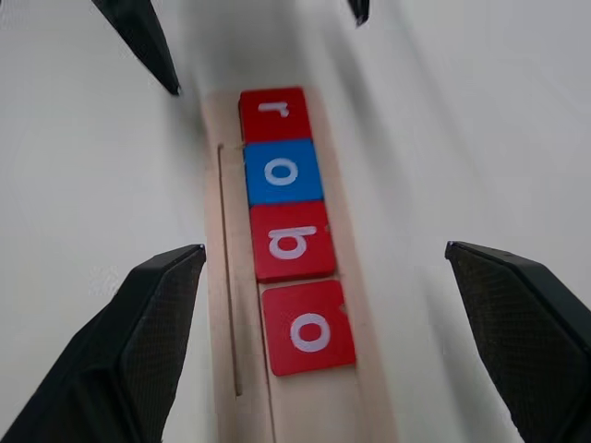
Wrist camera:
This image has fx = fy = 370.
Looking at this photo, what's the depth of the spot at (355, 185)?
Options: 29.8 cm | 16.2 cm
16.2 cm
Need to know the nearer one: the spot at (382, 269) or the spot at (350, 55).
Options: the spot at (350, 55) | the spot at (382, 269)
the spot at (382, 269)
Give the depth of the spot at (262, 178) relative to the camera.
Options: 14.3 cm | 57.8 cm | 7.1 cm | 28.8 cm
14.3 cm
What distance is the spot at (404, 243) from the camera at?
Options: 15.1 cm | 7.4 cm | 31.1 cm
15.1 cm
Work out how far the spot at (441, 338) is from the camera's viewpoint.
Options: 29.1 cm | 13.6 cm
13.6 cm
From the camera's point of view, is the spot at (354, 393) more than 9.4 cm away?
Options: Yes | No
Yes
